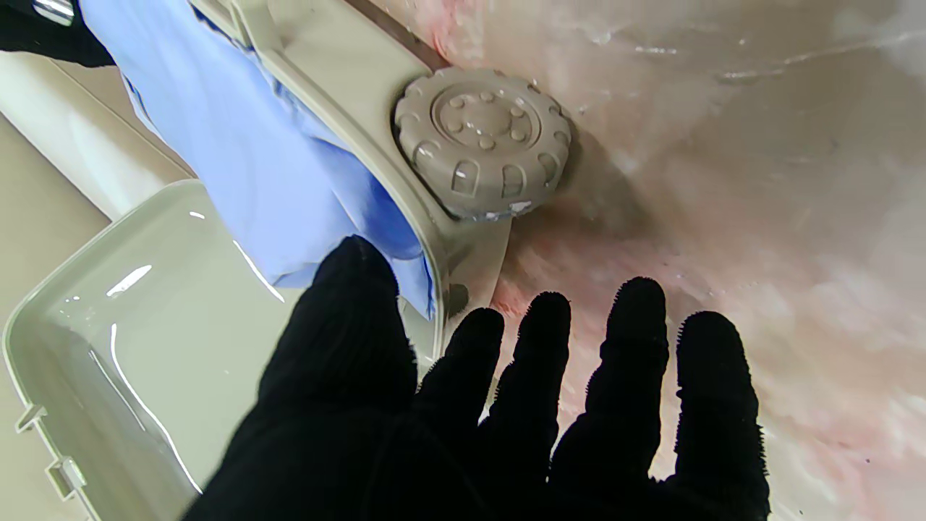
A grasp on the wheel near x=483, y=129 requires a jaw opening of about 5.3cm.
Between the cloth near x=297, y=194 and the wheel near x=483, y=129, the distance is 7.0cm.
